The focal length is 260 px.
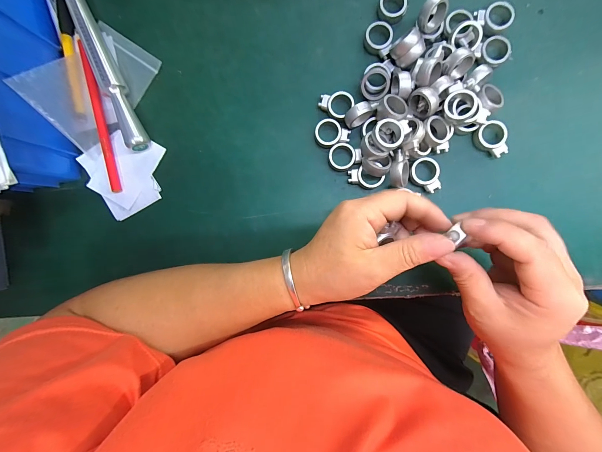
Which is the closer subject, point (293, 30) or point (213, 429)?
point (213, 429)

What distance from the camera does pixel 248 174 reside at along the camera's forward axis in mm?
269

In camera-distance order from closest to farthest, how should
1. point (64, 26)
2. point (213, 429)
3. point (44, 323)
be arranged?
point (213, 429)
point (44, 323)
point (64, 26)

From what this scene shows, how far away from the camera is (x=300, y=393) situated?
0.537ft

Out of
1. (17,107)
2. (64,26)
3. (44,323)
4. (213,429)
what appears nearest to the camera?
(213,429)

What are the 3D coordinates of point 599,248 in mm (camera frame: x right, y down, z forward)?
(279, 21, 246)

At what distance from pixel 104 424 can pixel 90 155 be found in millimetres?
242

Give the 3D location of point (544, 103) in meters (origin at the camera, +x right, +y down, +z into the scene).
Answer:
(0.229, -0.115, 0.248)

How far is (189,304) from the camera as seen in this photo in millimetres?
205

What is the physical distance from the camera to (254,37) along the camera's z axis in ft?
0.865

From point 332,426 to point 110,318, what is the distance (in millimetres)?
175

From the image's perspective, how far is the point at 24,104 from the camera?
8.78 inches

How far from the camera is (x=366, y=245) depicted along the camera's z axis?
0.185 m

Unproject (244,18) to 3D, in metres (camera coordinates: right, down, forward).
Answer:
(-0.057, -0.208, 0.265)

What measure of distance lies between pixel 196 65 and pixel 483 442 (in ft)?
1.292

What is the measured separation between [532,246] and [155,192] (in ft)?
1.034

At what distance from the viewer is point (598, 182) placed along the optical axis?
0.247 meters

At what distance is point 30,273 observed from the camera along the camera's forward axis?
0.287 meters

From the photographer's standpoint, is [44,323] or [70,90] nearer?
[44,323]

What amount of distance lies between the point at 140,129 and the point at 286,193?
15.8 centimetres

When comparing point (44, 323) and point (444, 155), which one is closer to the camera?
point (44, 323)

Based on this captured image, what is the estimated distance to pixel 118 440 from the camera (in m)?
0.120

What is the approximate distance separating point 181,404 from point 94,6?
1.229ft
